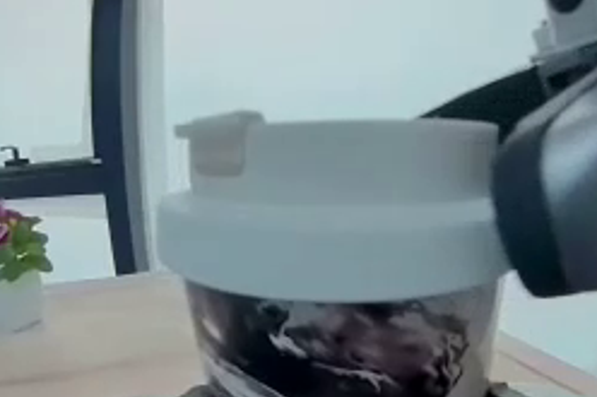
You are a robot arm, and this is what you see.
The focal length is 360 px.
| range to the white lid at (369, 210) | 4.1 cm |
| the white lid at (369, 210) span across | 2.0 cm |
